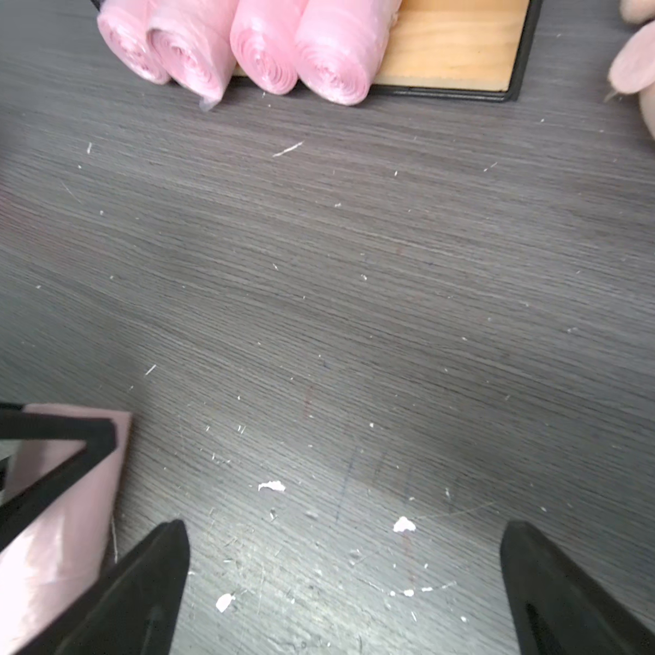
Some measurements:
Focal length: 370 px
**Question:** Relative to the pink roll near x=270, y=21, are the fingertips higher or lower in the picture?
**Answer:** In the picture, the fingertips appear lower than the pink roll near x=270, y=21.

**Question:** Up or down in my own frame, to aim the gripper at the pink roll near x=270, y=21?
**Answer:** It's up.

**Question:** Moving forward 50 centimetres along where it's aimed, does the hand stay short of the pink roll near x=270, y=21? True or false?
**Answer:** false

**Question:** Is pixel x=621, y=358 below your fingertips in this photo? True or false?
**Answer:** False.

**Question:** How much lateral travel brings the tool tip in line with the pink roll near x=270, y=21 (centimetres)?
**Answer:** Close to 5.1 centimetres left.

